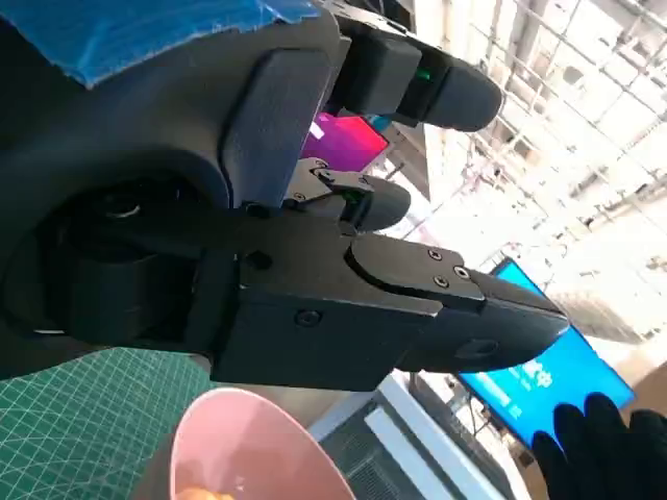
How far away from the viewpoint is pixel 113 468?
29.3cm

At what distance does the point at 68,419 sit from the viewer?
0.958 ft

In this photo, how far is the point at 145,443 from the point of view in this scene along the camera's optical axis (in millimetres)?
335

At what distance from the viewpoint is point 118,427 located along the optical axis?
325 millimetres

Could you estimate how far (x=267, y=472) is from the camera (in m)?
0.344

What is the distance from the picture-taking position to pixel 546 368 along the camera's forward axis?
1.110 meters

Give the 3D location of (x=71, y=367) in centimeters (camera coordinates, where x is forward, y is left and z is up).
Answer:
(32.8, 21.1, -9.3)

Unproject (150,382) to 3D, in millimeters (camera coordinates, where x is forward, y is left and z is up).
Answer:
(394, 176, -126)

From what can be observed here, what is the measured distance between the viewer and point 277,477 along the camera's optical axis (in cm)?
34.8

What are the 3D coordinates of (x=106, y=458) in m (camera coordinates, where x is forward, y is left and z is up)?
(0.295, 0.164, -0.151)

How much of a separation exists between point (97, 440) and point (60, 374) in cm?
5.9

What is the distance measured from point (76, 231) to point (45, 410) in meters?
0.302

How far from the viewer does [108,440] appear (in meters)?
0.309

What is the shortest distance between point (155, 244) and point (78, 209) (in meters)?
0.012

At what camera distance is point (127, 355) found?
39.3 centimetres

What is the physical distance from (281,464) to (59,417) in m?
0.175
